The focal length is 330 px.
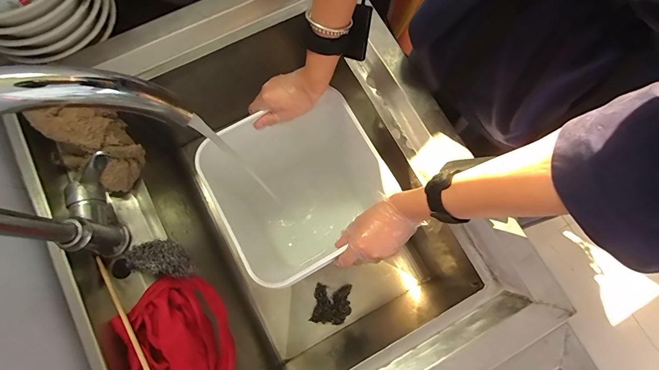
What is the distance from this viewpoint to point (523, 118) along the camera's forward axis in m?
0.399

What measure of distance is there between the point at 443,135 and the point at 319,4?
0.254 meters

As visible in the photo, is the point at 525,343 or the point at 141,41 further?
the point at 141,41

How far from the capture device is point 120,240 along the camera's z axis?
466 mm

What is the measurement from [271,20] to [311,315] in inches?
22.51

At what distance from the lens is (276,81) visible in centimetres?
49.2

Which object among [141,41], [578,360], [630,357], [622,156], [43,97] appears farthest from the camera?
[630,357]

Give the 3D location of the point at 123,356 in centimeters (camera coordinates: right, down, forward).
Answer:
(-25.0, 20.8, 40.3)

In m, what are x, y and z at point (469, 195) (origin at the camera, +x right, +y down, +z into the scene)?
(0.138, 0.010, 0.327)

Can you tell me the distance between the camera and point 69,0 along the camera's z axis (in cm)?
48.7

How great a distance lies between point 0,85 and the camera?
6.61 inches

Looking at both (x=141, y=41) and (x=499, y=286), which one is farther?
(x=141, y=41)

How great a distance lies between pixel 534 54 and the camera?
35.6 centimetres

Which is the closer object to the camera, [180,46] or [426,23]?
[426,23]

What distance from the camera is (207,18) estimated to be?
546 mm

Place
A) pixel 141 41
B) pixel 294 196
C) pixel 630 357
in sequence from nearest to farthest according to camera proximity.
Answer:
1. pixel 141 41
2. pixel 294 196
3. pixel 630 357

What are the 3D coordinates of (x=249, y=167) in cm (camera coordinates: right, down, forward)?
(-17.3, -3.9, 72.2)

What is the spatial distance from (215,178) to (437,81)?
18.27 inches

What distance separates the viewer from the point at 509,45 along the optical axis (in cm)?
37.7

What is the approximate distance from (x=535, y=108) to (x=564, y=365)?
0.340 meters

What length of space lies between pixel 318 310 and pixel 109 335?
1.218 ft

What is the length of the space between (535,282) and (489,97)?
262 millimetres

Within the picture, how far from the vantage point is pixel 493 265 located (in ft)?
1.560
